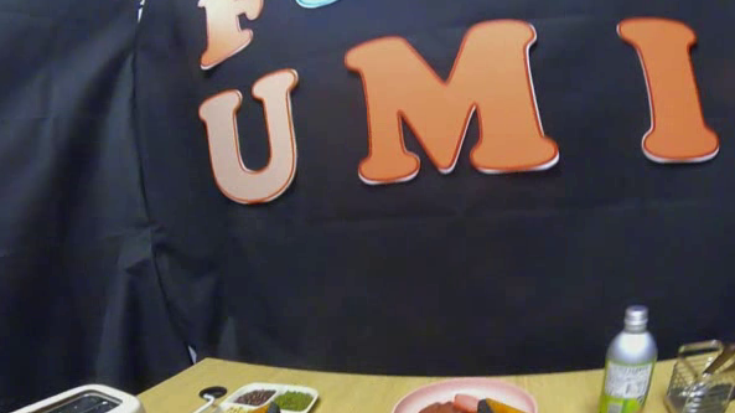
Prompt: Quick sanity check: the surface at <246, 239> more than 70in out from the camera? True or false?
Response: False

Prompt: Compute the depth of the surface at <140, 124> in camera coordinates. Tell me briefly.
Response: 44.3in.

Prompt: What's the camera's distance to the surface at <296, 132>? Answer in a sentence.
Response: I'd say 33.9in.

